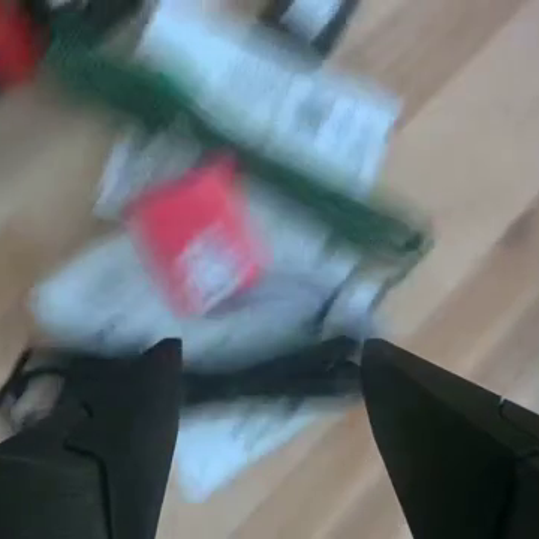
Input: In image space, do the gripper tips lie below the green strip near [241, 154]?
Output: Yes.
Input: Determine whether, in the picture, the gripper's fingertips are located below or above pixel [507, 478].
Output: Above.
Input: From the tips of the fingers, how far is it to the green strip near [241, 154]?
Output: Roughly 4 inches.
